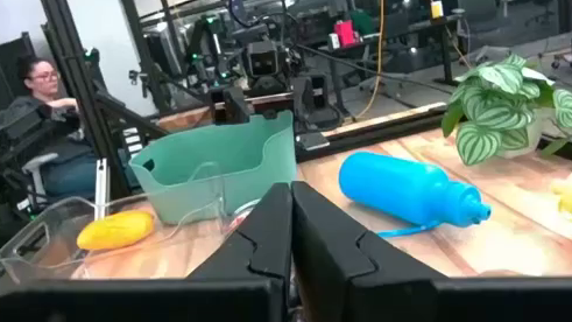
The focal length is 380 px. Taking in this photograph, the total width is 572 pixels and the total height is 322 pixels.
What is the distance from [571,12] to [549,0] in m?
0.278

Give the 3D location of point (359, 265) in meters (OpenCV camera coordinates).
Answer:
(0.012, 0.017, 0.065)

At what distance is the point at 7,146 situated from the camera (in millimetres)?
736

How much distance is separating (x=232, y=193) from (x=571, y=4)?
502.0cm

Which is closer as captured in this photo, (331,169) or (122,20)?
(331,169)

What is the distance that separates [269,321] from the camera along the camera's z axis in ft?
0.117

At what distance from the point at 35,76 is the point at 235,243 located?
276.9 cm

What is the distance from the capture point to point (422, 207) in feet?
1.439

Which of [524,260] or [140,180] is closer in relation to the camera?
[524,260]

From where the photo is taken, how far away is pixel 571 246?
1.281ft

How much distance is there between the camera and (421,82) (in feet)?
13.077

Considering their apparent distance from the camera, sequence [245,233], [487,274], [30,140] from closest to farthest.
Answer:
[245,233]
[487,274]
[30,140]

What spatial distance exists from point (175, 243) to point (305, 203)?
0.517 metres

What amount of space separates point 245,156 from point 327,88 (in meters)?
0.231

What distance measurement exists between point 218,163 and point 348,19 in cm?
321.3

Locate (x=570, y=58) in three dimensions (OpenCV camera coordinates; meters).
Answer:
(2.813, -1.015, 3.878)

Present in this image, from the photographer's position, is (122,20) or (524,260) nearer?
(524,260)

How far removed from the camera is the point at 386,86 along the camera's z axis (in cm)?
424.0

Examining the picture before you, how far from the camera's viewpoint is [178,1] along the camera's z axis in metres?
3.630

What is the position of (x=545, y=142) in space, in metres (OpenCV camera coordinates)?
(0.377, -0.027, 0.574)

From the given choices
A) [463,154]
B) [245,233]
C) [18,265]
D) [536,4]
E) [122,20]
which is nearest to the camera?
[245,233]

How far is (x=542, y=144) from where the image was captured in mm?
587

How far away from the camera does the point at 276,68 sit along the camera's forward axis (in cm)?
59.1
